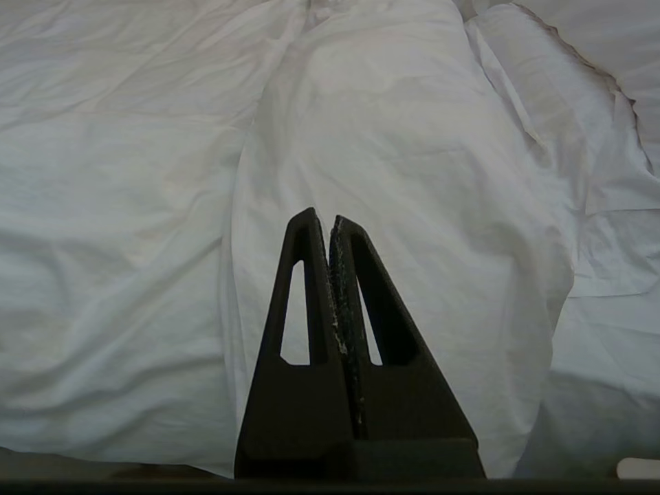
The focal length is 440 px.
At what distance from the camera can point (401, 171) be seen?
16.53 inches

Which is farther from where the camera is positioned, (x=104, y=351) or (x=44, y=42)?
(x=44, y=42)

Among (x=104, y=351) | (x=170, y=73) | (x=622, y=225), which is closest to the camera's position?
(x=104, y=351)

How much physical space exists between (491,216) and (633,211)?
0.208 meters

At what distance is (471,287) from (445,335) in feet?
0.151

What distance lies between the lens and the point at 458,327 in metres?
0.377

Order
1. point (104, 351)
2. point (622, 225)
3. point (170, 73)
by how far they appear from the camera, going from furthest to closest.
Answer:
point (170, 73), point (622, 225), point (104, 351)

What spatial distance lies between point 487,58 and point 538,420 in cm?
65.2

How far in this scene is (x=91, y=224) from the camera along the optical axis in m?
0.408

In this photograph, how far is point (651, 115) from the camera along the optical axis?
507 millimetres

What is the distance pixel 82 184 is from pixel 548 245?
17.09 inches

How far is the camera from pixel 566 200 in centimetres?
54.5

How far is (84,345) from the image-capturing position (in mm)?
379

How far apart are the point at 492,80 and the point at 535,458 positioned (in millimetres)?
593

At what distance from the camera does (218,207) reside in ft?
1.493

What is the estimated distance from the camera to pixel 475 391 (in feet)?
1.254

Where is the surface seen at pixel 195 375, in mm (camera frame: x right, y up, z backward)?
(-120, -114, -386)

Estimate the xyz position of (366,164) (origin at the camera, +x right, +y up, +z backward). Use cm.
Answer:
(3.4, 7.8, -42.5)

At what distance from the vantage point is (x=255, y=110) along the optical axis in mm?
616

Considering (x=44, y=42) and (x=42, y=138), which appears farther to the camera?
(x=44, y=42)

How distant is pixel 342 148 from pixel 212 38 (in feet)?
1.984

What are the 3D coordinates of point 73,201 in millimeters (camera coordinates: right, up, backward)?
(-250, 45, -413)

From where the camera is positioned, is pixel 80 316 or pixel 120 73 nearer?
pixel 80 316
